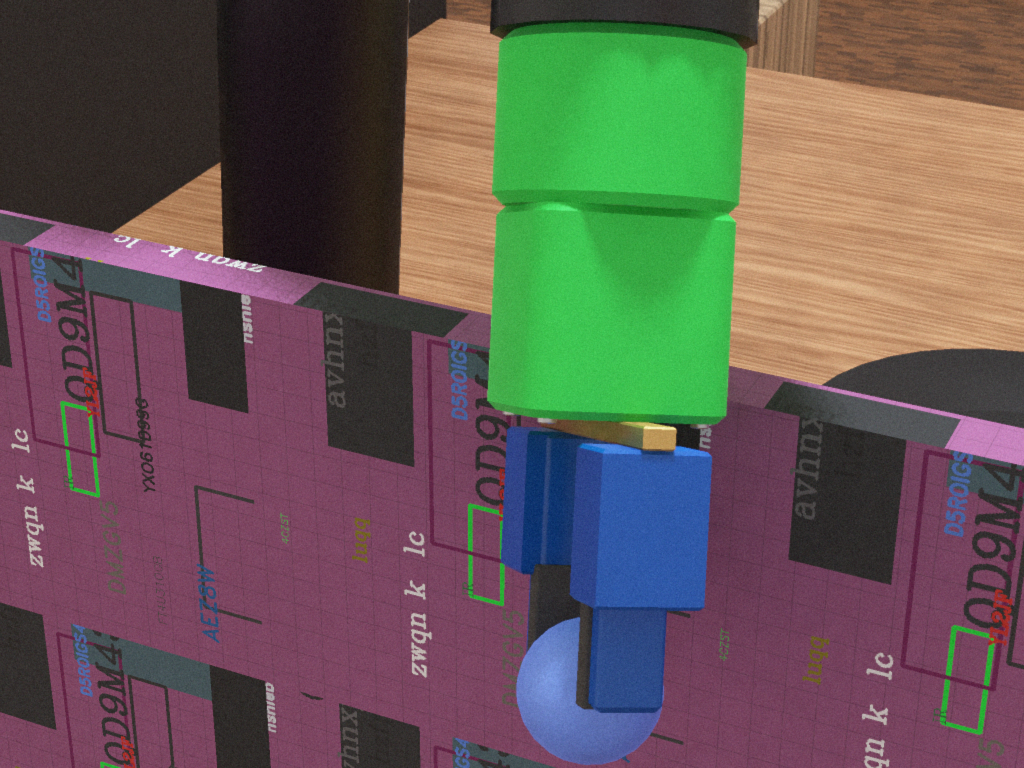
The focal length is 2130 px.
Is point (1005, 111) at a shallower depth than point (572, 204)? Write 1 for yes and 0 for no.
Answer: 0
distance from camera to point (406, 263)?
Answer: 1.46 meters.
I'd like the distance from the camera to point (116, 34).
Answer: 1.45 meters.
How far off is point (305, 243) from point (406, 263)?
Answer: 0.65 meters.
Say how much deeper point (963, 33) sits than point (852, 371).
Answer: 2.93 meters.
